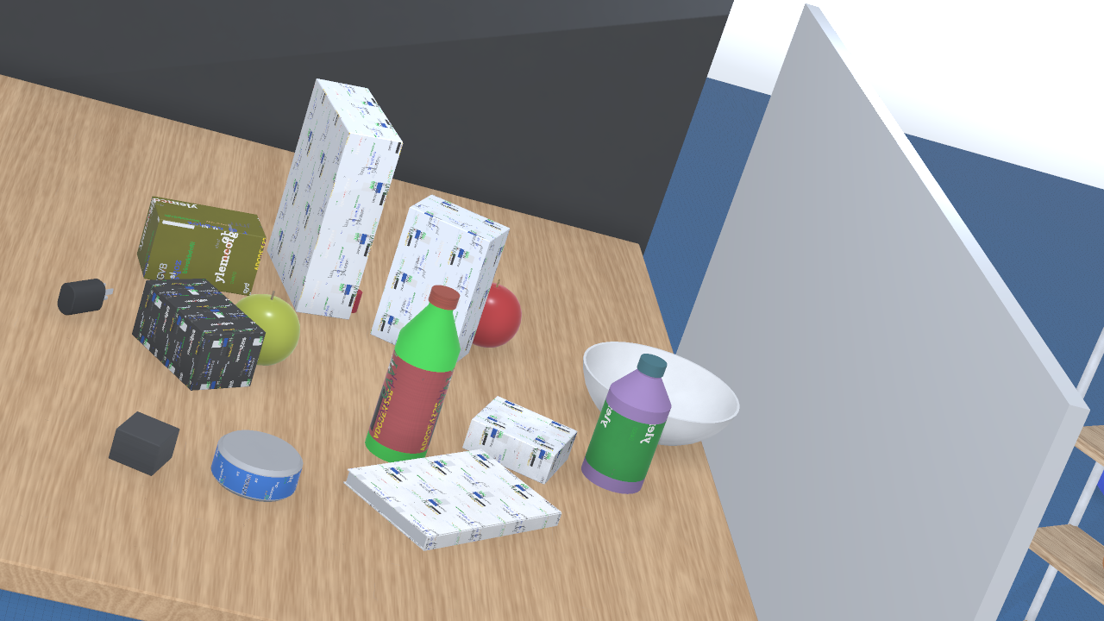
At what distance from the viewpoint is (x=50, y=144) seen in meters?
2.859

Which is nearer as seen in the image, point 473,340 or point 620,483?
point 620,483

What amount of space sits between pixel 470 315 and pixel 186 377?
378 millimetres

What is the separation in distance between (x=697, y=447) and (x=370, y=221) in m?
0.457

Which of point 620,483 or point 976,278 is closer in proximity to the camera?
point 976,278

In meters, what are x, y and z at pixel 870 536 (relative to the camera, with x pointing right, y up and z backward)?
(0.330, -0.233, -2.365)

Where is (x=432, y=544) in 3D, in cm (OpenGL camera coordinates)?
(-11.6, -22.7, -221.5)

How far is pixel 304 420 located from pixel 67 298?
289mm

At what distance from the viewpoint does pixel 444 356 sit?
231.7 cm

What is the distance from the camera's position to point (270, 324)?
2.428m

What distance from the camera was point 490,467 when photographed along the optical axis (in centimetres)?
238.2

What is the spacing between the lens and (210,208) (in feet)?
8.622

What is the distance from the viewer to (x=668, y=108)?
3126mm

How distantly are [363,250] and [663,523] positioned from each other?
48.5cm

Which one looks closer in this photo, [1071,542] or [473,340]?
[473,340]

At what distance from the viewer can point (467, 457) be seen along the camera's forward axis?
2388mm

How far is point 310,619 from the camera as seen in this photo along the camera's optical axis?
2033 mm
